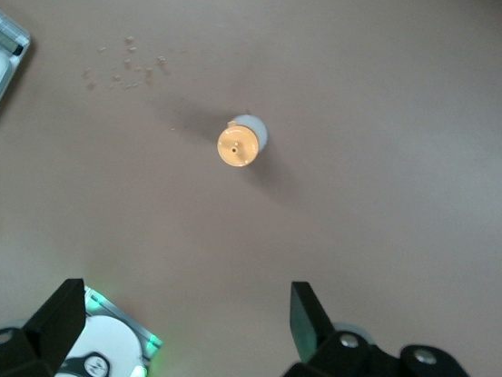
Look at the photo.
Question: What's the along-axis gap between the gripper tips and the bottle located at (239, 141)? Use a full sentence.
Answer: The remaining forward travel before the fingers are even with the bottle located at (239, 141) is 29.3 cm.

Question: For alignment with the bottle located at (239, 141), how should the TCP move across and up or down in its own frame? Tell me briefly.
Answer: Shift 4.6 cm to the right and 5.1 cm up.

